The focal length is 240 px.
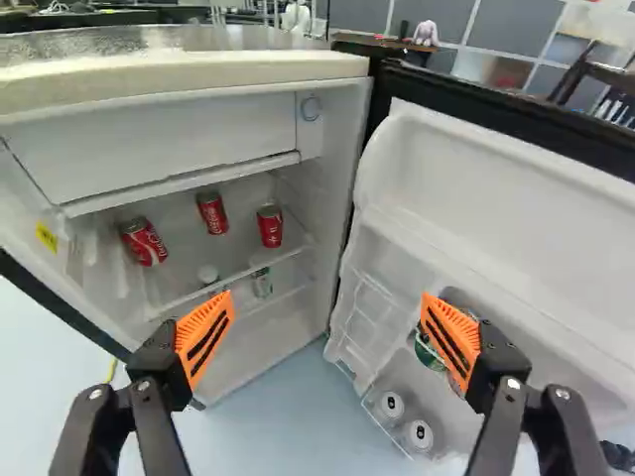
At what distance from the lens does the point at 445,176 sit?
0.293 metres

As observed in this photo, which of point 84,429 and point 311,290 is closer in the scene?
point 84,429

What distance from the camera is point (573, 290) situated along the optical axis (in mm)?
234

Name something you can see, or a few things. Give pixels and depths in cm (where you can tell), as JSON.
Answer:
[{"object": "green can", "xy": [430, 352]}, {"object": "pale can", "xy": [261, 282], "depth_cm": 64.3}]

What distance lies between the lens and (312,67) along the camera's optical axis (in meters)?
0.262

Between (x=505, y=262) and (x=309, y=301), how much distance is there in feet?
2.211

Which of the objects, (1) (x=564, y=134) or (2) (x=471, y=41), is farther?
(2) (x=471, y=41)

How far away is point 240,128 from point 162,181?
13.7 cm

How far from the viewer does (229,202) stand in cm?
70.6

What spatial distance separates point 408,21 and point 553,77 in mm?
1810

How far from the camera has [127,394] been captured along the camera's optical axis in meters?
0.103

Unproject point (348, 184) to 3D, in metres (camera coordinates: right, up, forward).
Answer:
(0.039, 0.113, 0.425)

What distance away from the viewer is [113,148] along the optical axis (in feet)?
0.877

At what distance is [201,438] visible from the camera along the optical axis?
631 millimetres

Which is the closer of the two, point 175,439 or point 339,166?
point 175,439

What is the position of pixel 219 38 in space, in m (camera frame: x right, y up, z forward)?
(-0.147, 0.289, 0.319)

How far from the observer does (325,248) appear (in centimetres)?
60.1

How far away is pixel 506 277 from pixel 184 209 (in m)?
0.715
